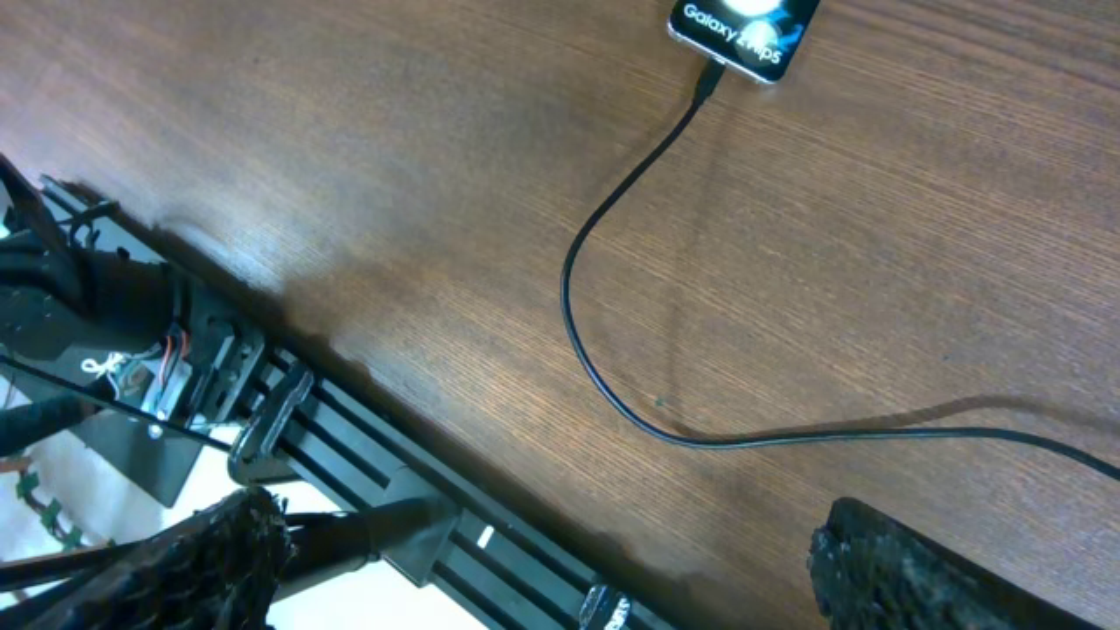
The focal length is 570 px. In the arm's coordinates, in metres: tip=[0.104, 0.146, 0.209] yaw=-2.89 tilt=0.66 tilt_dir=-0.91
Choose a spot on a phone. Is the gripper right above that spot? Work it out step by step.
Phone: pixel (744, 32)
Spot straight below the gripper: (680, 447)
Error right in the image ≈ 0.043 m
Error up in the image ≈ 0.233 m
Image right, in the arm's axes = (cos(yaw), sin(yaw)) = (cos(-2.89), sin(-2.89)) = (-0.969, -0.249)
Image up, in the arm's axes = (-sin(yaw), cos(yaw)) = (0.249, -0.969)
Move = error right · image right + error up · image up = 0.043 · (-0.969, -0.249) + 0.233 · (0.249, -0.969) = (0.016, -0.236) m
Target = tip + move = (0.104, 0.146) + (0.016, -0.236) = (0.120, -0.090) m
Distance to move = √(0.016² + (-0.236)²) = 0.237 m
Lined up (within 0.02 m)? 0.237 ≥ 0.02, so no
